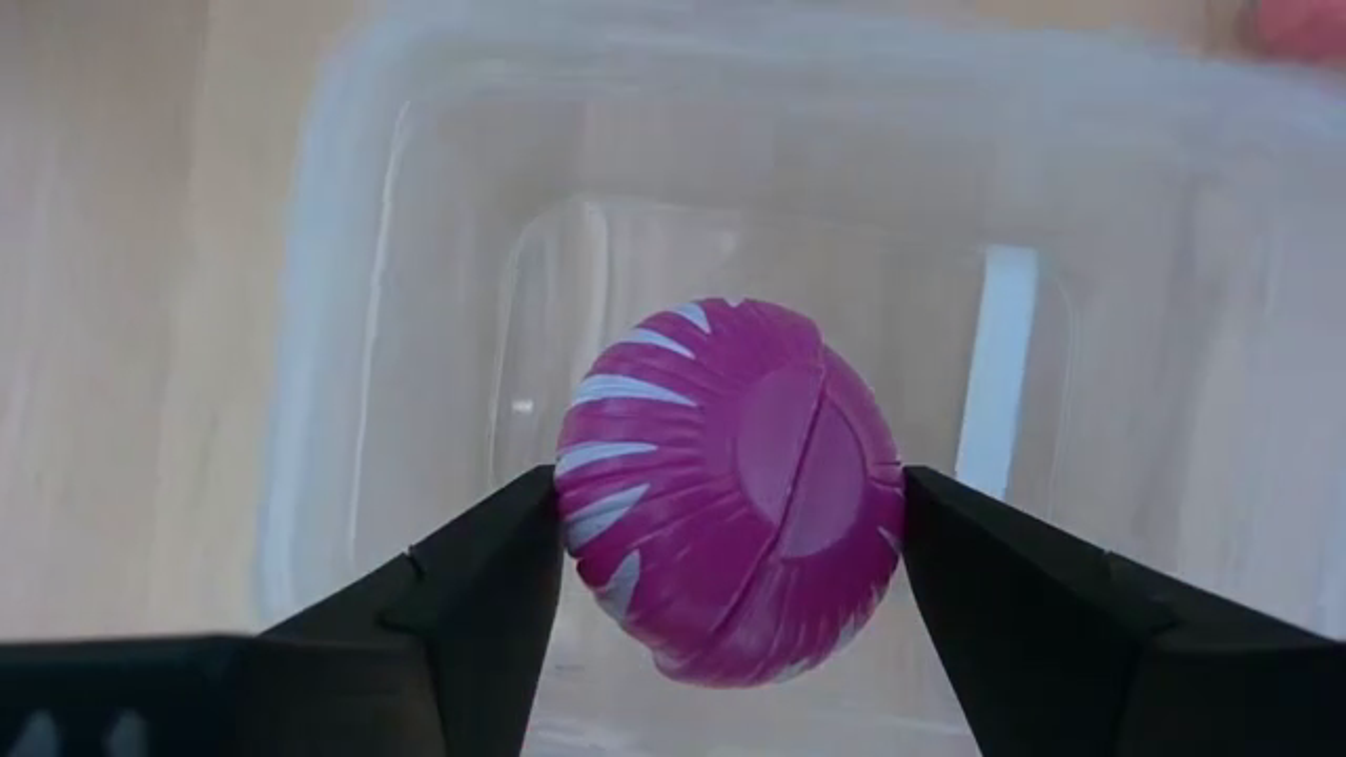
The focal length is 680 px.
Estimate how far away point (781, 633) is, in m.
0.09
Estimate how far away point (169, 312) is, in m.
0.16
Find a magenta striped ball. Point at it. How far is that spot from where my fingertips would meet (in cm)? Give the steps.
Where the fingertips would meet: pixel (741, 504), depth ≈ 11.0 cm
Magenta striped ball: pixel (730, 469), depth ≈ 8.6 cm
Ahead = object depth − fingertip depth = 8.6 − 11.0 = -2.4 cm
Right of the fingertips ≈ -0.3 cm
Down from the fingertips ≈ -0.8 cm
Distance = √(ahead² + right² + down²) = √((-2.4)² + (-0.3)² + (-0.8)²) = 2.5 cm
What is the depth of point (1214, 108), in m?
0.15
